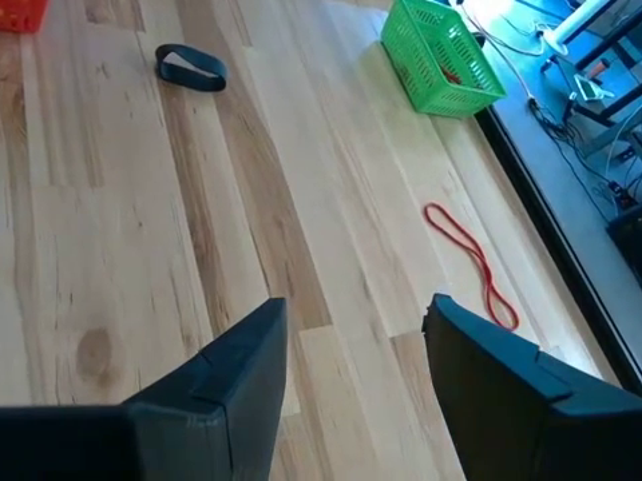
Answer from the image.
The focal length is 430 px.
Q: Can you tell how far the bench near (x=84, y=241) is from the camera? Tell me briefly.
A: Approximately 254 mm.
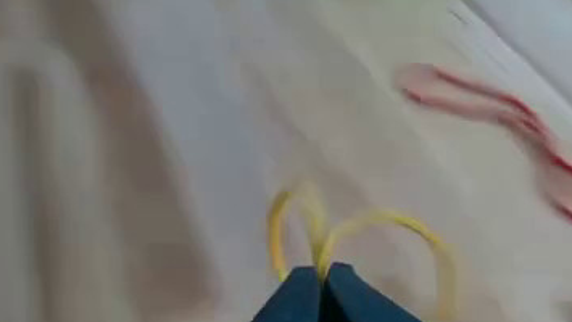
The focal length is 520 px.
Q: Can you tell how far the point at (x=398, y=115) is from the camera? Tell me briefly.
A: Approximately 308 mm.
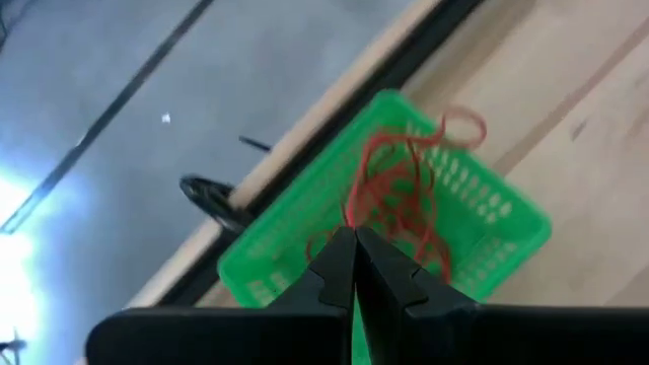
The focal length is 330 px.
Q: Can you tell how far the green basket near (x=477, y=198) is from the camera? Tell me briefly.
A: Approximately 189 mm.
